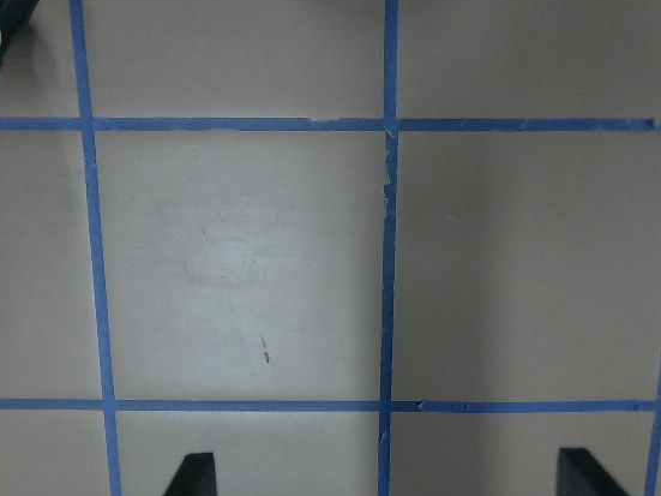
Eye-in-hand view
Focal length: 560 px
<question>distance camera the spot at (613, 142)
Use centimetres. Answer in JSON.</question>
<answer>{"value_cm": 44.0}</answer>
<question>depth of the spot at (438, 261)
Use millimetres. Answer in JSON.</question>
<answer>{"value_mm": 460}</answer>
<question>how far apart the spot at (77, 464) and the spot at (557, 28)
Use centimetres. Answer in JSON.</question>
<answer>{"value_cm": 54.5}</answer>
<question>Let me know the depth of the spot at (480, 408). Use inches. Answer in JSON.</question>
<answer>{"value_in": 19.0}</answer>
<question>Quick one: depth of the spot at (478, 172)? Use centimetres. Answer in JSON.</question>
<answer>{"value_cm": 44.6}</answer>
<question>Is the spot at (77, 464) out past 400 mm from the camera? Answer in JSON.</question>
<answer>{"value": true}</answer>
